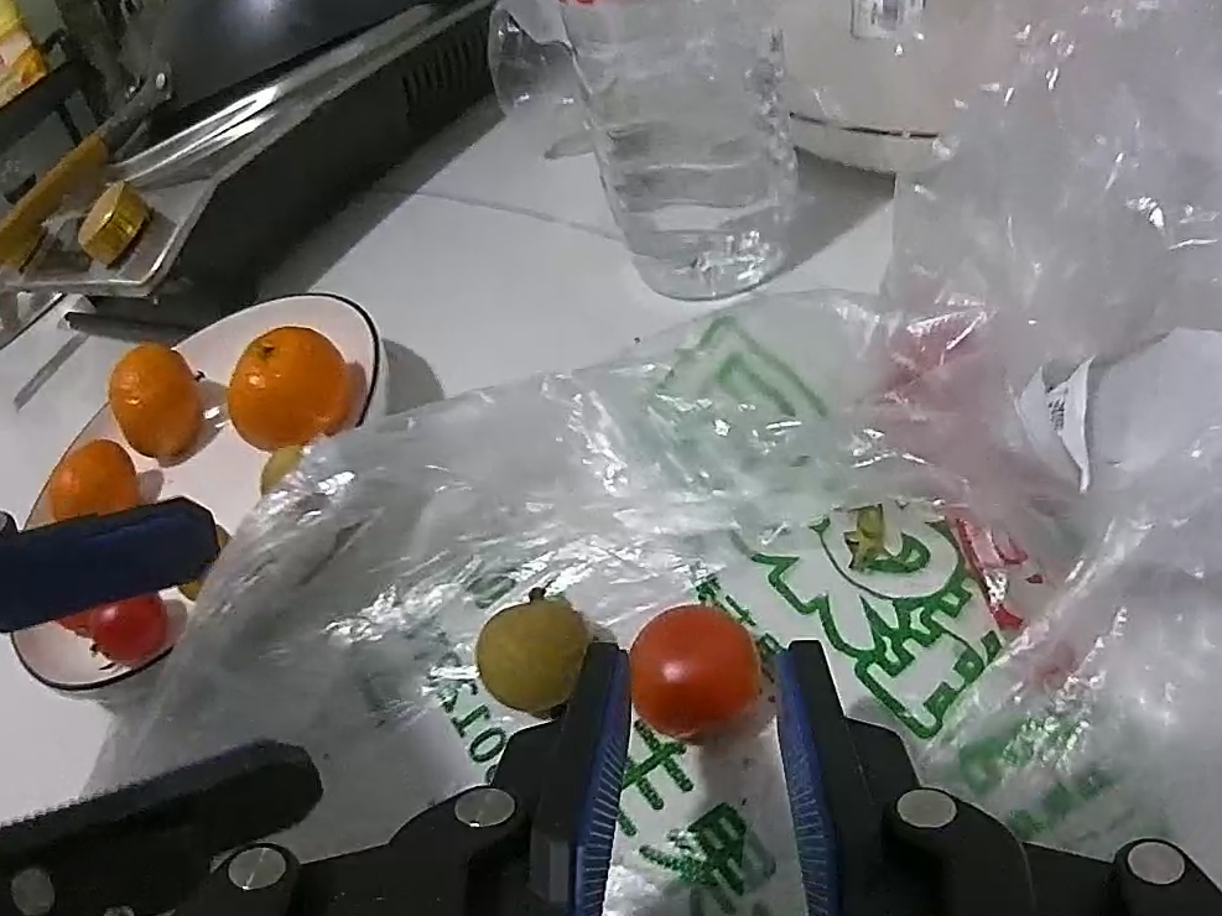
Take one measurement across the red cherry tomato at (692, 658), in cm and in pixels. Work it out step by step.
True size ≈ 2.7 cm
Endpoints: (685, 605), (702, 735)
Size in pixels = √((702 − 685)² + (735 − 605)²) = 131 px
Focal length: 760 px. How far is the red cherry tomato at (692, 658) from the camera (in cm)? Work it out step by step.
Depth = focal length × true size ÷ size in pixels = 760 × 2.7 ÷ 131 = 15.7 cm
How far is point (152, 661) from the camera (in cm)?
16.1
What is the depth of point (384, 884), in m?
0.064
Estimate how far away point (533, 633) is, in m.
0.159
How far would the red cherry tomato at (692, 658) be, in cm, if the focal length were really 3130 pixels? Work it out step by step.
Depth = focal length × true size ÷ size in pixels = 3130 × 2.7 ÷ 131 = 64.5 cm
